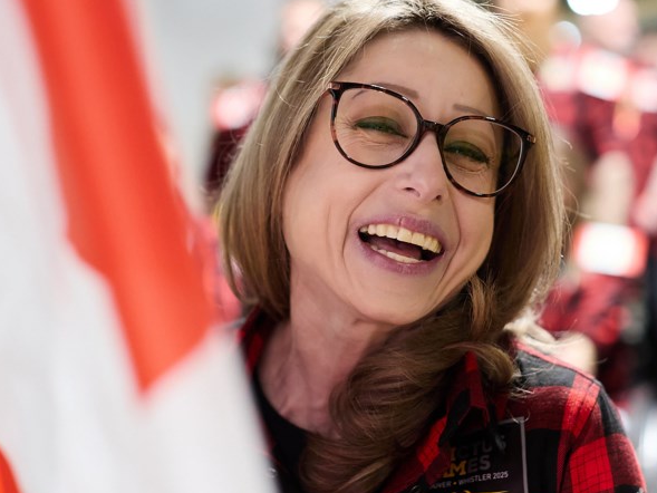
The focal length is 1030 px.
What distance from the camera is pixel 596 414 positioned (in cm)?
126

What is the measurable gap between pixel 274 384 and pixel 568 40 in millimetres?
2897

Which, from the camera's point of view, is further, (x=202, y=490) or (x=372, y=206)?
(x=372, y=206)

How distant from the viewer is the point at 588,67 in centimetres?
364

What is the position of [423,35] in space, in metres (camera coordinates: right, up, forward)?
(0.12, 0.27, 1.30)

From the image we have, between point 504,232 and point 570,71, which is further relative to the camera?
point 570,71

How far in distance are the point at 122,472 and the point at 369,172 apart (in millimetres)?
538

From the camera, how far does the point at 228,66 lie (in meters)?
7.06

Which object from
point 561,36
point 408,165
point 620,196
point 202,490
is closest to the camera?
point 202,490

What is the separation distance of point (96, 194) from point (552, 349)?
2.82 feet

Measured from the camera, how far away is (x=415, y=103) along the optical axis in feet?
4.07

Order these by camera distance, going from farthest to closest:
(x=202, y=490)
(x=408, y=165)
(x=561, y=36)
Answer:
(x=561, y=36) > (x=408, y=165) > (x=202, y=490)

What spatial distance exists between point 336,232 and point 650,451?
2.42m

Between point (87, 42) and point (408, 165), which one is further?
point (408, 165)

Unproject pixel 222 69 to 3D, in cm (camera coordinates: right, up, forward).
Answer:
(-71, 119, 693)

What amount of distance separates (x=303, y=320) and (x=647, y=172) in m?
2.78

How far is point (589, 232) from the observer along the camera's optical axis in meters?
2.81

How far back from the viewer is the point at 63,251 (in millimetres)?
831

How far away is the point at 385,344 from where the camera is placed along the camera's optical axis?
1.35 meters

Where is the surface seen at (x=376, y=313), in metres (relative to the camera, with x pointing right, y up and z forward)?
(0.06, -0.08, 1.23)

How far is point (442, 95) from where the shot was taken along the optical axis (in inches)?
49.2

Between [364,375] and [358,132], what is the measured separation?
11.9 inches

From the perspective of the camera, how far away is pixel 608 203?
344 centimetres
